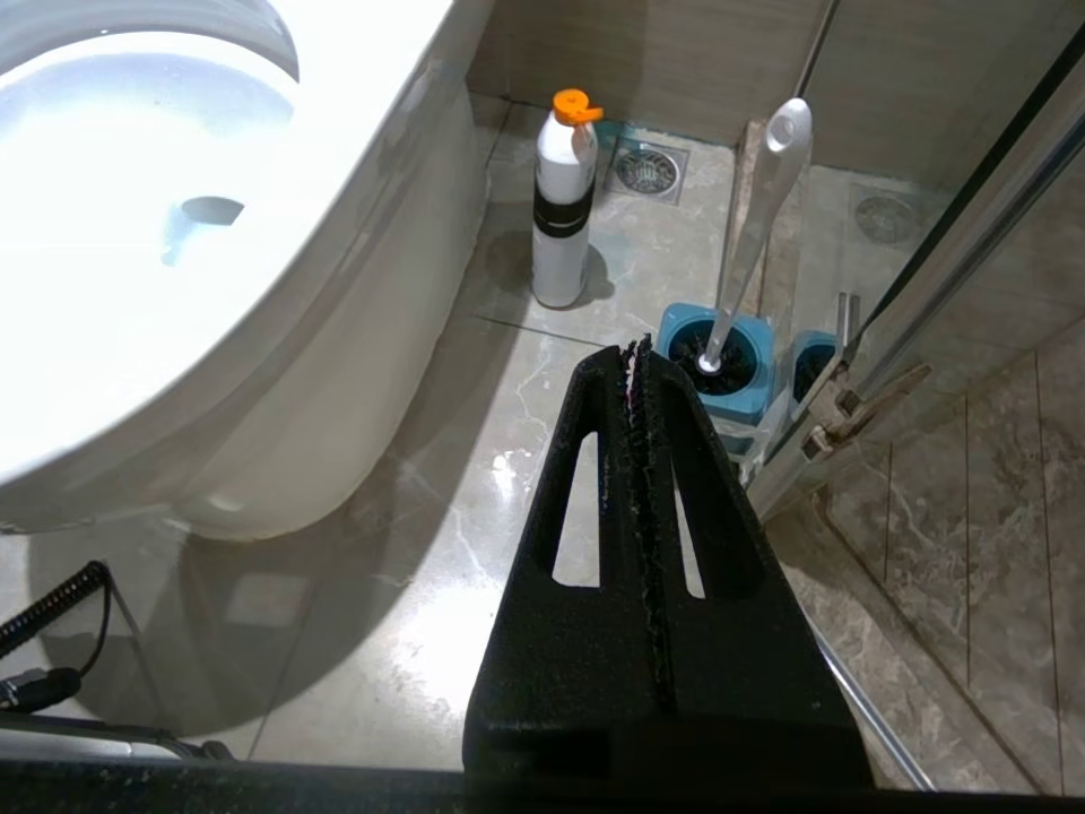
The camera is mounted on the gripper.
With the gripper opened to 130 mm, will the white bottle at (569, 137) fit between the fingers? yes
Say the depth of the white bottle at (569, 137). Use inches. 25.7 in
